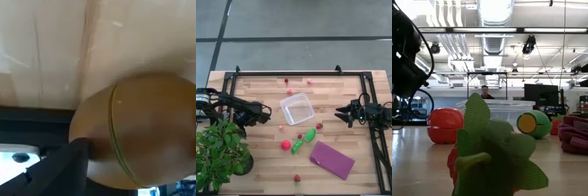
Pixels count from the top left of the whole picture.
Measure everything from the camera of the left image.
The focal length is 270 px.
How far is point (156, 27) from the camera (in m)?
0.10
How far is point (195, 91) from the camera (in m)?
0.11
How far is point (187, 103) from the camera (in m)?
0.11
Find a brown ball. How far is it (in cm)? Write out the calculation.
Location: (144, 141)
Opposite edges: (118, 81), (169, 183)
Size in pixels = √((169 − 118)² + (183 − 81)²) = 114 px
Physical size ≈ 4.7 cm
Depth = focal length × physical size ÷ size in pixels = 270 × 4.7 ÷ 114 = 11.1 cm
